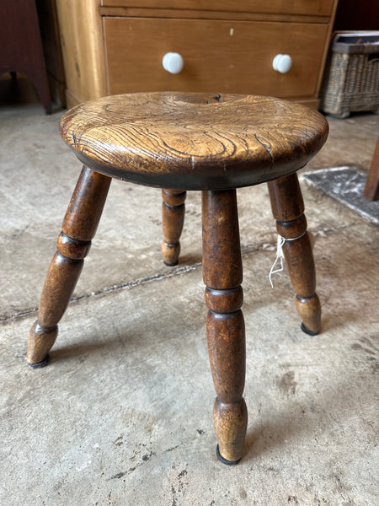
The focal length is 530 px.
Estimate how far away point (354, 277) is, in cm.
113.4
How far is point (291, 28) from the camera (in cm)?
197.7
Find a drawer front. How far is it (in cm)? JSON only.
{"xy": [213, 56], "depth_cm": 186.9}
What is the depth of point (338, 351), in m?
0.93
